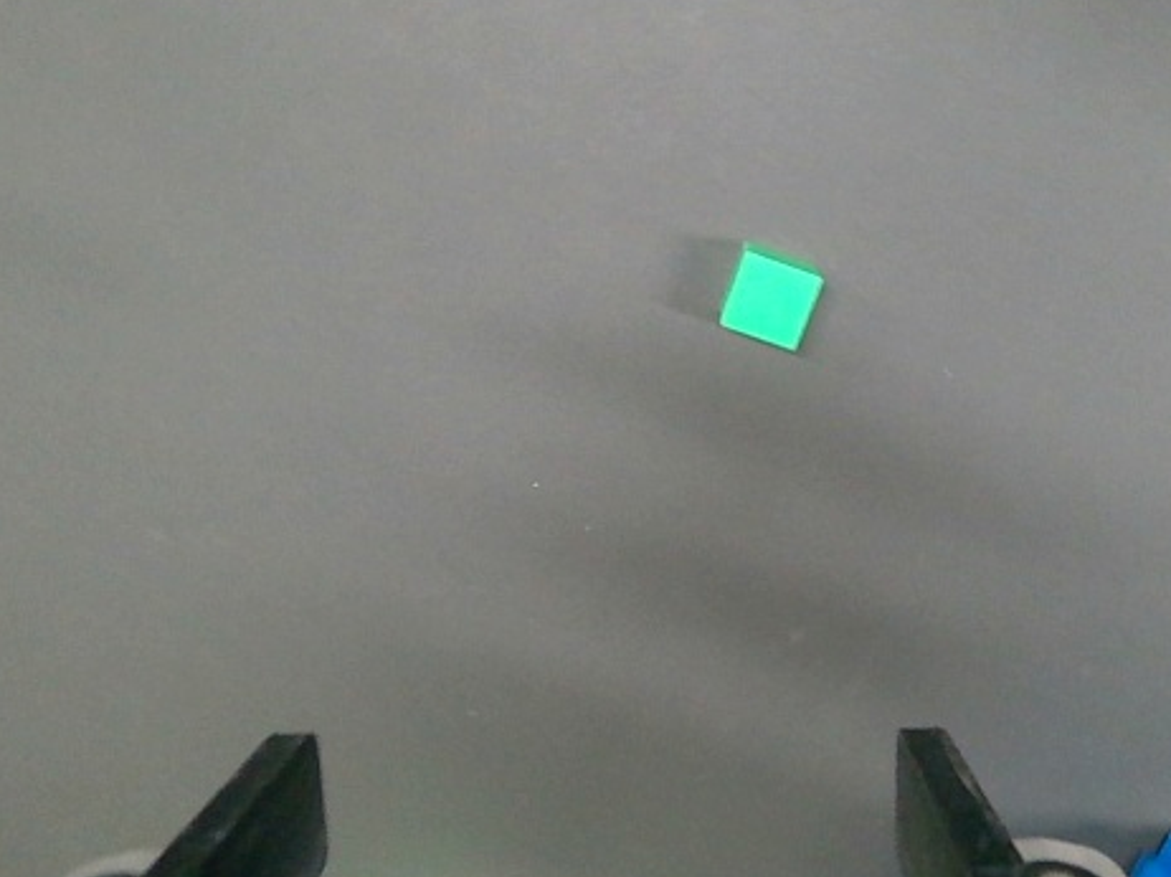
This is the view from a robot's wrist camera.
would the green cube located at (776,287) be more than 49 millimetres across No.
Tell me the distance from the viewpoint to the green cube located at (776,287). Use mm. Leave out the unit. 441
